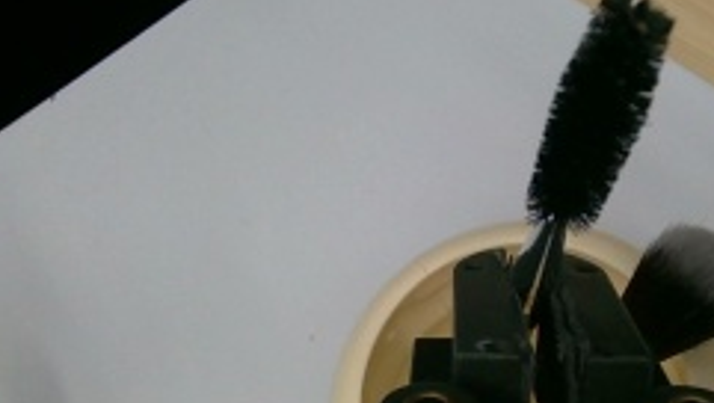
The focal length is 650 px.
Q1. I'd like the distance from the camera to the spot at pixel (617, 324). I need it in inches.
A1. That's 3.1 in.

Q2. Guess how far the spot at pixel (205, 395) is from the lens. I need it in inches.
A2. Looks like 11.4 in.

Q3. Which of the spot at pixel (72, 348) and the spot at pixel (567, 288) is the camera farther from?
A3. The spot at pixel (72, 348), I'd say.

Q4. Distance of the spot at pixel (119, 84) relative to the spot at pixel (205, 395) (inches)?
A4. 8.4 in

